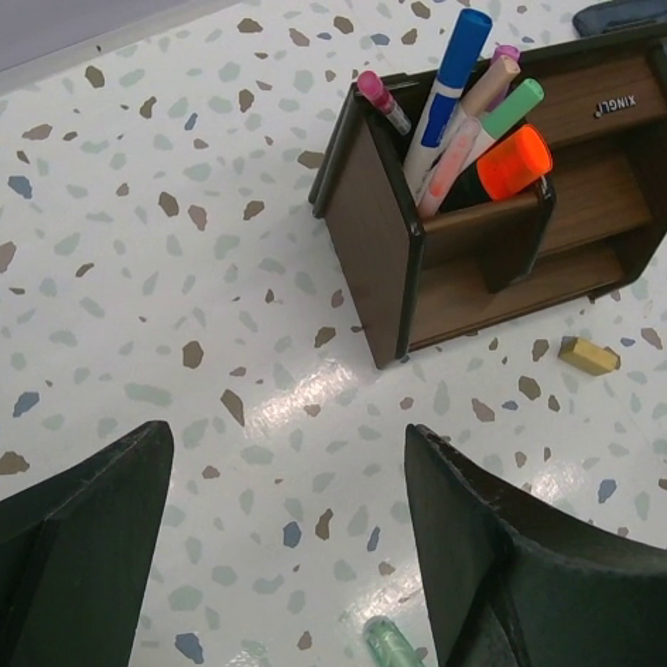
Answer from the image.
Query: Compared with the jaws, is the blue pen located at (472,27) on the left or the right?
Result: Right.
Query: What is the distance that the fingertips are from the orange highlighter located at (520,158)?
Result: 20 centimetres.
Query: how far to the wooden organizer located at (459,272) from the fingertips
Result: 24 centimetres.
Query: How far does the hand need to go straight ahead to be even with the pink pen located at (372,88)?
Result: 17 centimetres.
Query: What forward distance along the tool axis separates the fingertips from the blue pen located at (472,27)?
Result: 19 centimetres.
Query: Please report the left/right offset of the pink pen located at (372,88) from the gripper.
Result: Right by 3 centimetres.
